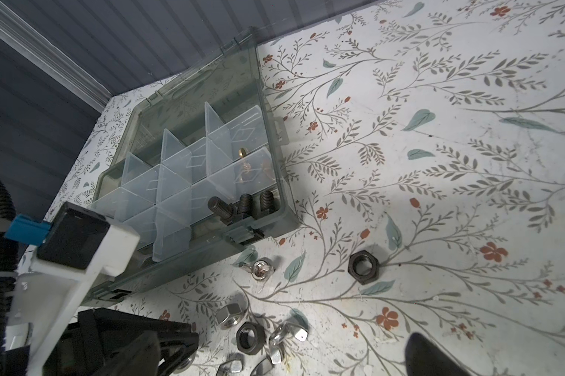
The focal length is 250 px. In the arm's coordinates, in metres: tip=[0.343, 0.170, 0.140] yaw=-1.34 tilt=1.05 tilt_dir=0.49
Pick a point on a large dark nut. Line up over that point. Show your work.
Large dark nut: at (362, 259)
Spot straight below the gripper: (352, 355)
Error right in the picture ≈ 0.019 m
Error up in the picture ≈ 0.068 m
Picture right, in the arm's axes = (cos(yaw), sin(yaw)) = (cos(-1.34), sin(-1.34)) = (0.229, -0.973)
Picture up, in the arm's axes = (-sin(yaw), cos(yaw)) = (0.973, 0.229)
Move = error right * picture right + error up * picture up = 0.019 * (0.229, -0.973) + 0.068 * (0.973, 0.229) = (0.071, -0.003) m
Target = tip + move = (0.343, 0.170) + (0.071, -0.003) = (0.414, 0.167) m
Length of the move = sqrt(0.071^2 + (-0.003)^2) = 0.071 m
Lined up to begin with (within 0.02 m)? 0.071 >= 0.02, so no
